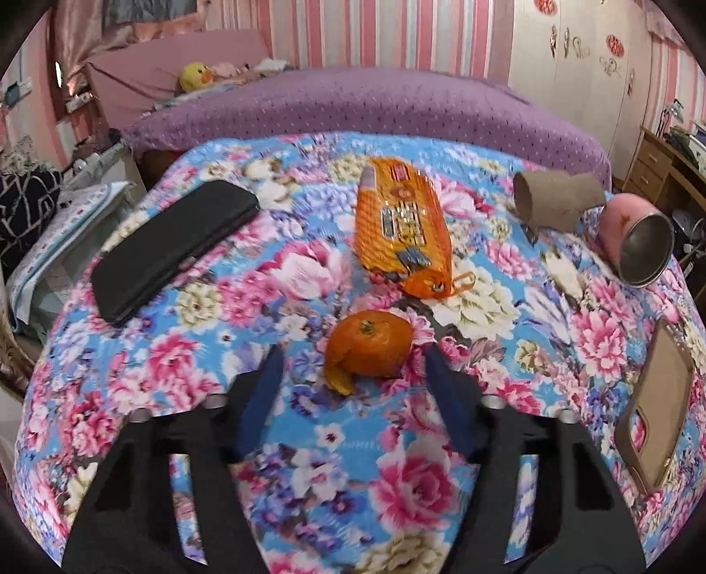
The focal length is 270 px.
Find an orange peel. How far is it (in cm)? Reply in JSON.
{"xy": [369, 349], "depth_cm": 11.1}
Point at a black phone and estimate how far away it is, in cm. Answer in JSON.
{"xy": [173, 246], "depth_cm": 16.4}
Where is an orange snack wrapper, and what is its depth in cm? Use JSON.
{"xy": [401, 228], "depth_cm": 18.8}
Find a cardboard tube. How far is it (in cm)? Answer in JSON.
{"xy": [556, 198], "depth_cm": 16.6}
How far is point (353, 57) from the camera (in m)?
1.958
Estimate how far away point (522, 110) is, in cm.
71.4
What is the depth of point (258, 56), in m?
1.818
